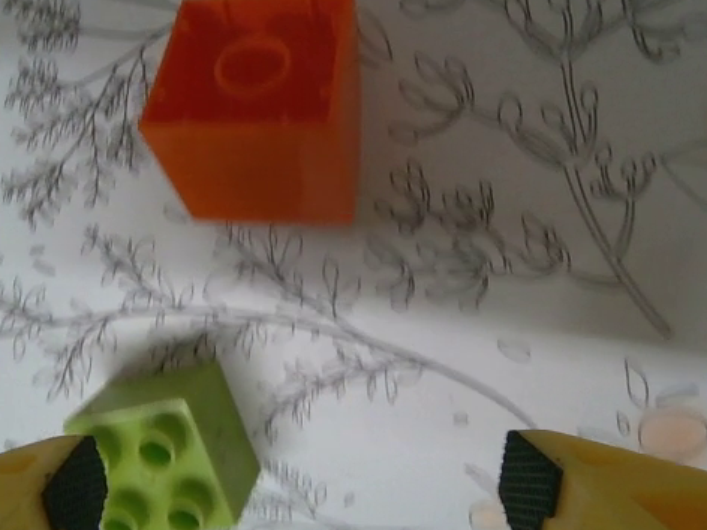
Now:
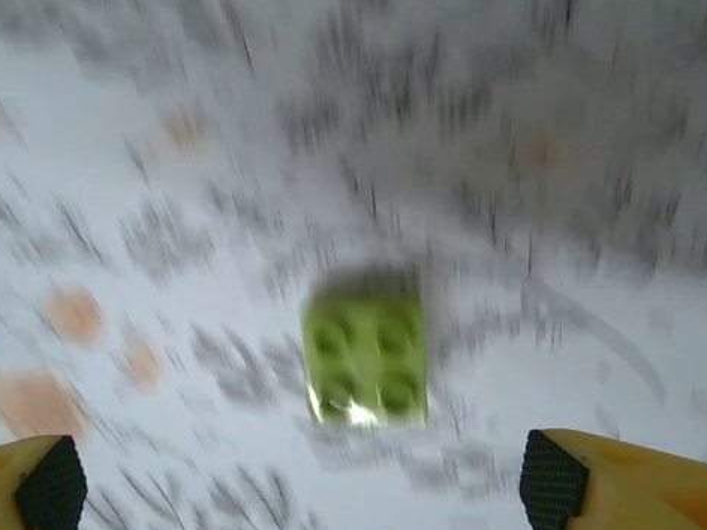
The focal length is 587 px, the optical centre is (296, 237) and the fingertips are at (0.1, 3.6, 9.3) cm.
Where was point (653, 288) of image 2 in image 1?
[492, 306]
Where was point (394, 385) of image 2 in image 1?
[184, 495]
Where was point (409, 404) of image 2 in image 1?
[204, 513]
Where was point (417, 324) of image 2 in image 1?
[199, 414]
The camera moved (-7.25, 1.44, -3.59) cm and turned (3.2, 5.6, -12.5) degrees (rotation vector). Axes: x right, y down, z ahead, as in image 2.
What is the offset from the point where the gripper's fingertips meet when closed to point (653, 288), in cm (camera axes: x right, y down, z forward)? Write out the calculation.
Match in image 1: (492, 306)
Lens distortion: small
With the camera's turn undone = (492, 306) rotated by (-3.2, -5.6, 12.5) degrees = (410, 371)
Shift in x = 410 − 653 = -243 px
Pixels from centre = 410 − 296 = 114 px
Depth = (focal length × move right − pixels from centre × move ahead) ÷ shift = (587 × (-7.25) − 114 × (-3.59)) ÷ (-243) = (-4255.75 − (-409.26)) ÷ (-243) = -3846.49 ÷ (-243) = 15.8 cm
Right of the camera = (x − centre x) × depth ÷ focal length = (653 − 296) × 15.8 ÷ 587 = 9.6 cm
Down from the camera = (y − centre y) × depth ÷ focal length = (288 − 237) × 15.8 ÷ 587 = 1.4 cm
From the fingertips = (right, down, depth) − fingertips = (9.6, 1.4, 15.8) − (0.1, 3.6, 9.3) = (9.5, -2.2, 6.5) cm
Would the fingertips close on that exact spot? no
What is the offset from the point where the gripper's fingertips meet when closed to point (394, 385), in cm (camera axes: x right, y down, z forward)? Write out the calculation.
Match in image 1: (184, 495)
Lens distortion: small
With the camera's turn undone = (184, 495) rotated by (-3.2, -5.6, 12.5) degrees = (59, 504)
Shift in x = 59 − 394 = -335 px
Pixels from centre = 59 − 296 = -237 px
Depth = (focal length × move right − pixels from centre × move ahead) ÷ shift = (587 × (-7.25) − (-237) × (-3.59)) ÷ (-335) = (-4255.75 − 850.83) ÷ (-335) = -5106.58 ÷ (-335) = 15.2 cm
Right of the camera = (x − centre x) × depth ÷ focal length = (394 − 296) × 15.2 ÷ 587 = 2.5 cm
Down from the camera = (y − centre y) × depth ÷ focal length = (385 − 237) × 15.2 ÷ 587 = 3.8 cm
From the fingertips = (right, down, depth) − fingertips = (2.5, 3.8, 15.2) − (0.1, 3.6, 9.3) = (2.4, 0.2, 5.9) cm
Would the fingertips close on that exact spot? no
